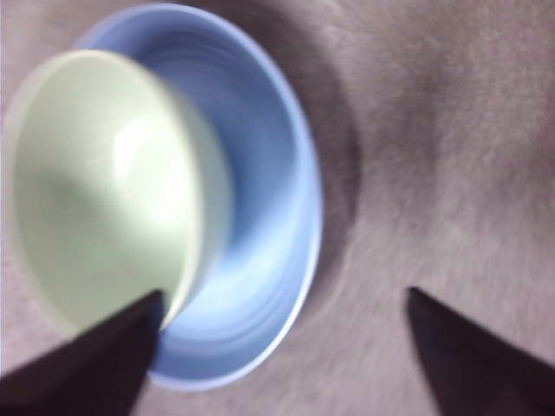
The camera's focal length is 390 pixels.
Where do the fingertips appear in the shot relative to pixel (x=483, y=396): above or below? above
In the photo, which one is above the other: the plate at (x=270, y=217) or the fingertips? the plate at (x=270, y=217)
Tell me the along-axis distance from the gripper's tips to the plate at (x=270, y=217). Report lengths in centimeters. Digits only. 8.6
